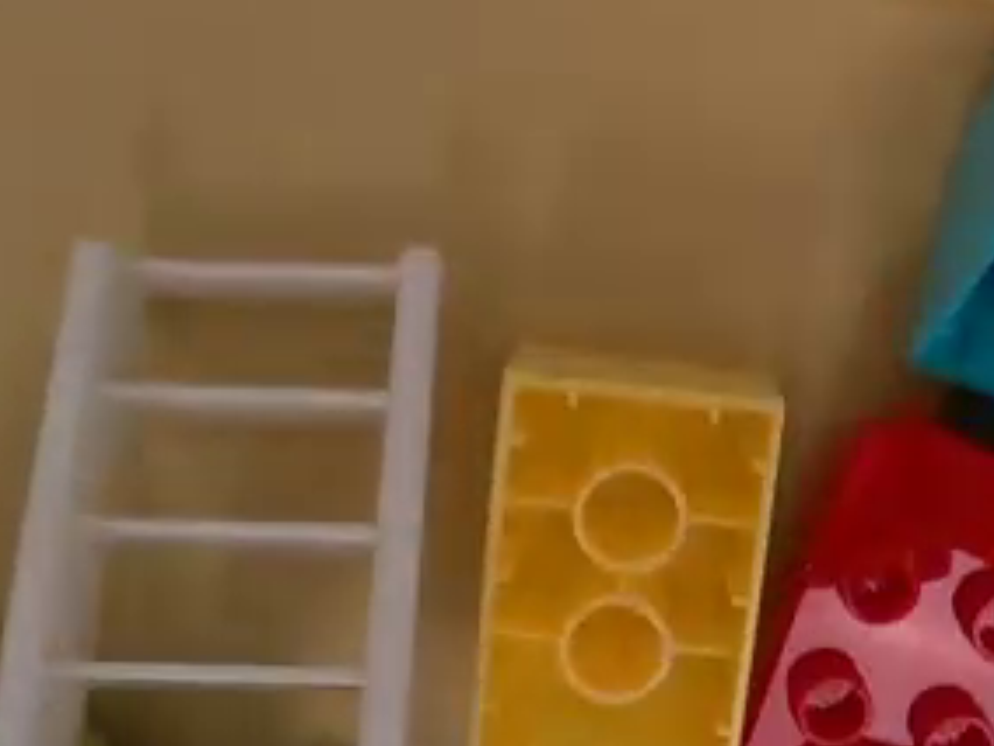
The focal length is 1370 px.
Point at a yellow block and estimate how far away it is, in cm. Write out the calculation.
Pixel: (621, 576)
Edge pixels: (485, 556), (760, 585)
Size in the image = sqrt((760 - 485)^2 + (585 - 556)^2) = 277 px
Real size: about 3.3 cm
Distance from the camera = focal length * real size / size in the image = 1370 * 3.3 / 277 = 16.3 cm
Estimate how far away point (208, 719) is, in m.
0.187
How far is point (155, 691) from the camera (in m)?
0.186
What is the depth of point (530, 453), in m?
0.161
